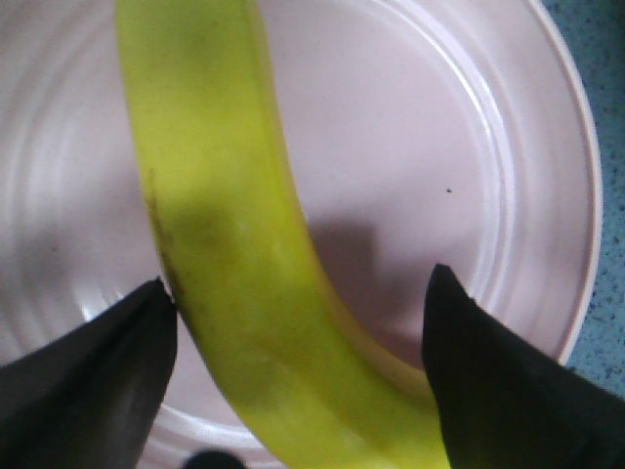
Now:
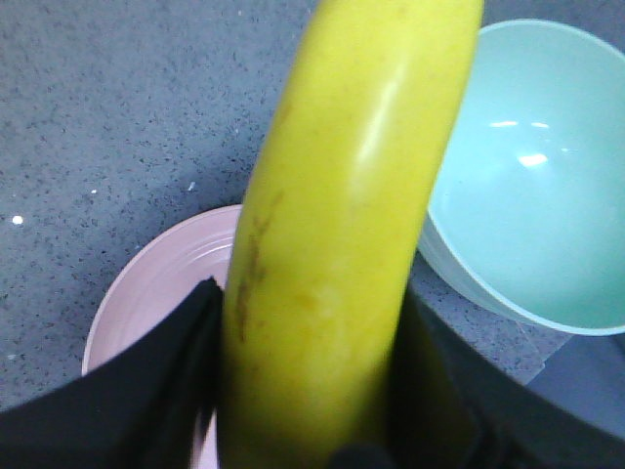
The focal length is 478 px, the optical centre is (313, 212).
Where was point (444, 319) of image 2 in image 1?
out of view
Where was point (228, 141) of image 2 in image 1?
out of view
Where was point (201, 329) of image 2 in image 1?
on the gripper
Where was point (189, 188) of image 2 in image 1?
out of view
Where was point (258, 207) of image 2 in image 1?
moved
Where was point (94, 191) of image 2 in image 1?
out of view
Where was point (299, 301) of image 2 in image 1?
moved
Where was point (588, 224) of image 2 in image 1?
out of view
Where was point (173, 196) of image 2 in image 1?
out of view
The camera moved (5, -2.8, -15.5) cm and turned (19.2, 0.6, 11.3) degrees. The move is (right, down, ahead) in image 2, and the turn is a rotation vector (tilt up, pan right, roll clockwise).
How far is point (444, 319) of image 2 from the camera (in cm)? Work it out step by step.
In image 1: out of view, so can't triangulate
Depth ≈ 34.3 cm
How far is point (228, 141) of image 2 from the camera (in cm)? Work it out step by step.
In image 1: out of view, so can't triangulate
Depth ≈ 34.6 cm
